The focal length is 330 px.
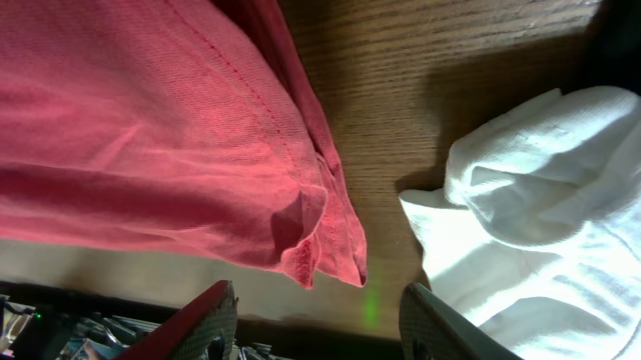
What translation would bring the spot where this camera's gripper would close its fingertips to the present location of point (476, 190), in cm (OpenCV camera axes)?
(4.7, -3.1, 0.0)

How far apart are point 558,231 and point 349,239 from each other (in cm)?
8.2

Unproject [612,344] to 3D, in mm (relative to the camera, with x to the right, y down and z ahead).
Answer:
(110, 62, 121)

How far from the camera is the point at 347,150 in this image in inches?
4.95

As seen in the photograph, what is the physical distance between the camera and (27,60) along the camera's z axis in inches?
4.39

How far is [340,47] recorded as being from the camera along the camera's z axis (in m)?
0.094

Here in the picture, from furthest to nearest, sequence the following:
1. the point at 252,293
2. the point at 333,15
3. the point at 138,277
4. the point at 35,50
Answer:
the point at 138,277, the point at 252,293, the point at 35,50, the point at 333,15

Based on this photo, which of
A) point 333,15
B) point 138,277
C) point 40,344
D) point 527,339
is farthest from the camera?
point 40,344

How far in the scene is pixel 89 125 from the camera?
0.132 metres

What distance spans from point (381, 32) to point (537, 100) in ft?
0.153

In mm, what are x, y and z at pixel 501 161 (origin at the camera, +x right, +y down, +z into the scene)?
(49, -5, 86)

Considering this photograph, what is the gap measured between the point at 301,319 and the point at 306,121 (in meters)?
0.254

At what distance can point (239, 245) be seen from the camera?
0.164m

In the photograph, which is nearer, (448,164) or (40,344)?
(448,164)

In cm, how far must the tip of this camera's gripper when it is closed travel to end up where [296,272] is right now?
7.0

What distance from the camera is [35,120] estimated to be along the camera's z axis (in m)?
0.136

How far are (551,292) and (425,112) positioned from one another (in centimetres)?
9.1

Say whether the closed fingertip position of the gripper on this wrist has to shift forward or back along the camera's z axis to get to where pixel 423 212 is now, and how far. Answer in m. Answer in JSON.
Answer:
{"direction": "forward", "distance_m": 0.034}

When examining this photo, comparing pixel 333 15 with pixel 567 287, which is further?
pixel 567 287

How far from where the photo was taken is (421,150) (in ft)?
0.383

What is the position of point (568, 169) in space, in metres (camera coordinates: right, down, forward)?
(0.068, -0.003, 0.087)

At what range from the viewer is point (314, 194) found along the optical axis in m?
0.131

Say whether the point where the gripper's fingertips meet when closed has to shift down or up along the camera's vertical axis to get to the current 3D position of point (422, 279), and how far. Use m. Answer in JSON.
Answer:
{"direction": "down", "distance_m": 0.024}

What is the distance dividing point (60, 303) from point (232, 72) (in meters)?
0.611

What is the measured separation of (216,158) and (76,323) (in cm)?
56.3

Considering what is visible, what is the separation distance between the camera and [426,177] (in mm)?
126

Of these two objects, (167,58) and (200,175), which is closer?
(167,58)
